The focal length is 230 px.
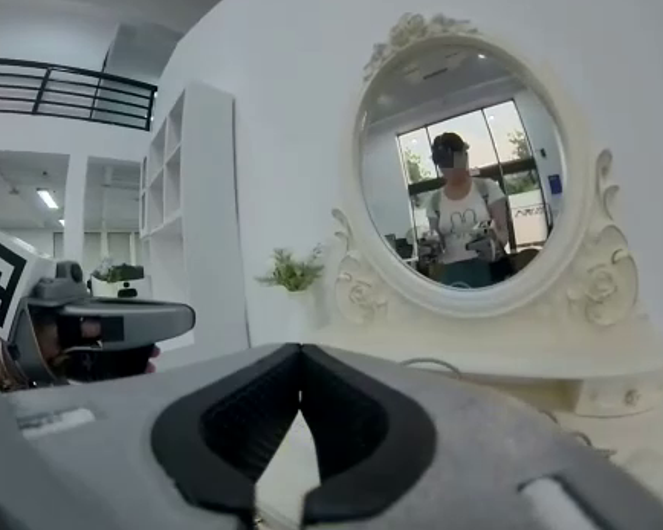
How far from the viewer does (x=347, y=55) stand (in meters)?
0.526

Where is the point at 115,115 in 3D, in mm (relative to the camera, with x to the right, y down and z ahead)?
(-2962, -1976, 1922)

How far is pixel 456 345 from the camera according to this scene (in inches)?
18.33

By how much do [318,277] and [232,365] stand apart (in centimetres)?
60.2

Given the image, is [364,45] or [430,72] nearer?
[430,72]

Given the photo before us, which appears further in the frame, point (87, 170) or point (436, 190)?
point (87, 170)

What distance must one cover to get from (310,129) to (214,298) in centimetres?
74.3

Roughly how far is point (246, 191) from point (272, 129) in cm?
28.9

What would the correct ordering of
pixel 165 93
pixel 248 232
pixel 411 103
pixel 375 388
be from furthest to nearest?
pixel 165 93, pixel 248 232, pixel 411 103, pixel 375 388

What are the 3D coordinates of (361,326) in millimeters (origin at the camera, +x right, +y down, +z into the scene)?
(78, 159, 604)

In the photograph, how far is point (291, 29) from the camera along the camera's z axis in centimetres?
64.0

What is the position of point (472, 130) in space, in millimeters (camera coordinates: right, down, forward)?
(318, -278, 417)

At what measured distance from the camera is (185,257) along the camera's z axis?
77.6 cm

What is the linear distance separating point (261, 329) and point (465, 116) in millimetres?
975

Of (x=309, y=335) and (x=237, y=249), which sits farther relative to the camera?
(x=237, y=249)

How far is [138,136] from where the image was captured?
6.853 feet

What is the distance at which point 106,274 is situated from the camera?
1.006m

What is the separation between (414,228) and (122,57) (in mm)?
5232

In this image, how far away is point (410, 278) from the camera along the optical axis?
510 millimetres

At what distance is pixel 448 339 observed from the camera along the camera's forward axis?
479 millimetres

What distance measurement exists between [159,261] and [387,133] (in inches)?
57.65

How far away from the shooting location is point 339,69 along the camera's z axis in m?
0.549

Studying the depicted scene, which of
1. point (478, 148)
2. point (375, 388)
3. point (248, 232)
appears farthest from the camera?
point (248, 232)
